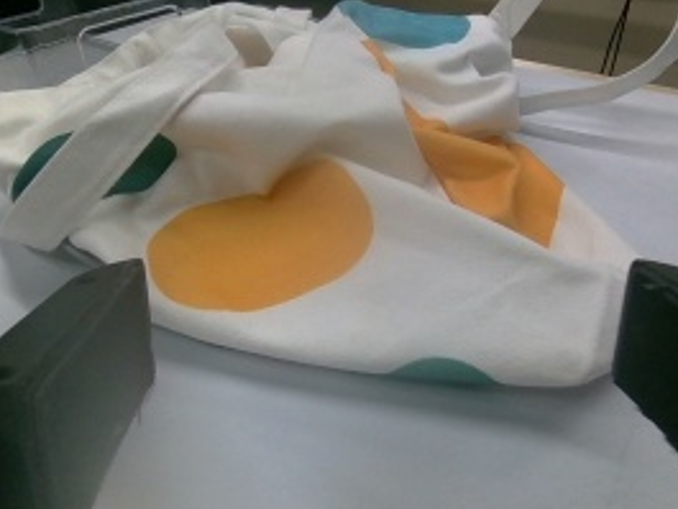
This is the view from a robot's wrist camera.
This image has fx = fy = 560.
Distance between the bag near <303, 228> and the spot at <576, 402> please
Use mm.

118 mm

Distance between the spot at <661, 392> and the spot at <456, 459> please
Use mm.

102 mm

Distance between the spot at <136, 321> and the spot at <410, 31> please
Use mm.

285 mm

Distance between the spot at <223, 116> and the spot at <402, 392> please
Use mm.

130 mm

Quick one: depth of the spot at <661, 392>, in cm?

8.4 cm

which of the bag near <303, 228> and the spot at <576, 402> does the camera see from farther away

the bag near <303, 228>

